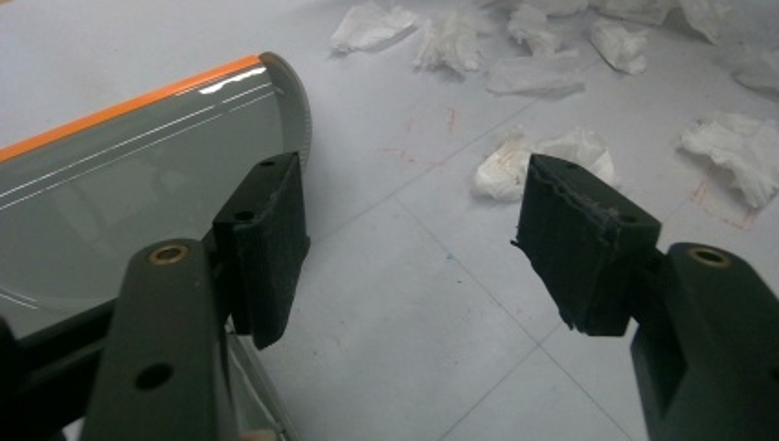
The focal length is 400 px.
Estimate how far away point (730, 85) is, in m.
0.24
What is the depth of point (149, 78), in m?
0.24
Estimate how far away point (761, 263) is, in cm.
17.4
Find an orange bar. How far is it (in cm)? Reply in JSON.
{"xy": [17, 149], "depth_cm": 20.6}
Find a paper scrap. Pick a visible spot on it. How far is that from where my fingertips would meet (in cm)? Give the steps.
Where the fingertips would meet: pixel (407, 203), depth: about 10.8 cm
Paper scrap: pixel (372, 24), depth: about 26.5 cm
Forward = object depth - fingertip depth = 26.5 - 10.8 = 15.7 cm
Right of the fingertips: about -1.7 cm
Down from the fingertips: about -12.6 cm
Total distance = sqrt(forward^2 + right^2 + down^2) = sqrt(15.7^2 + (-1.7)^2 + (-12.6)^2) = 20.2 cm
